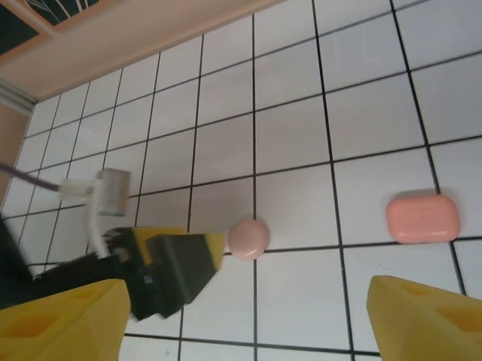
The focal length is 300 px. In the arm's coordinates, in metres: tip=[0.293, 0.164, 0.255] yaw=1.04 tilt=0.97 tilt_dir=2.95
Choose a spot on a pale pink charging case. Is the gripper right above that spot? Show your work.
Pale pink charging case: at (417, 219)
Where the gripper would land: (354, 310)
Error right in the image ≈ 0.072 m
Error up in the image ≈ 0.076 m
Image right, in the arm's axes = (cos(yaw), sin(yaw)) = (cos(1.04), sin(1.04)) = (0.506, 0.862)
Image up, in the arm's axes = (-sin(yaw), cos(yaw)) = (-0.862, 0.506)
Move = error right · image right + error up · image up = 0.072 · (0.506, 0.862) + 0.076 · (-0.862, 0.506) = (-0.029, 0.101) m
Target = tip + move = (0.293, 0.164) + (-0.029, 0.101) = (0.264, 0.265) m
Length of the move = √((-0.029)² + 0.101²) = 0.105 m
Lined up (within 0.02 m)? 0.105 ≥ 0.02, so no
